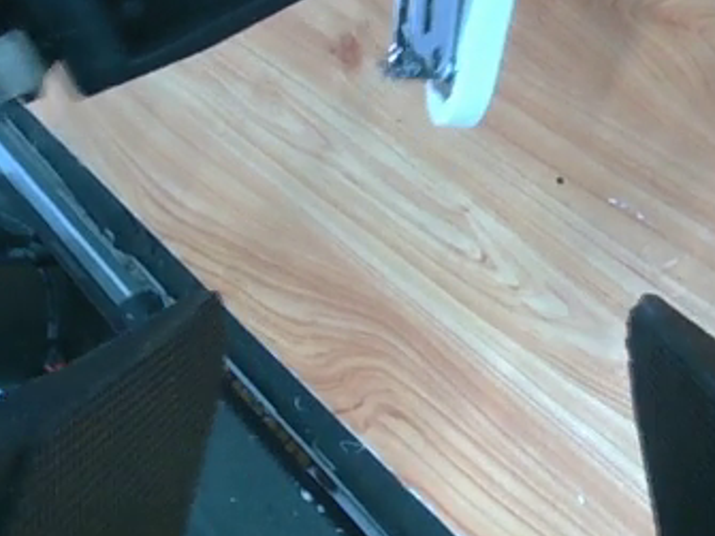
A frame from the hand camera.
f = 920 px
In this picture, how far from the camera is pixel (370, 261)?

32.8 centimetres.

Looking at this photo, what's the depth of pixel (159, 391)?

12.0 centimetres.

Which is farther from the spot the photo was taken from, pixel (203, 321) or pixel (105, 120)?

Pixel (105, 120).

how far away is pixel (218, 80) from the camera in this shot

39.3 centimetres.

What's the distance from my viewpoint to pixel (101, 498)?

10.4 centimetres.

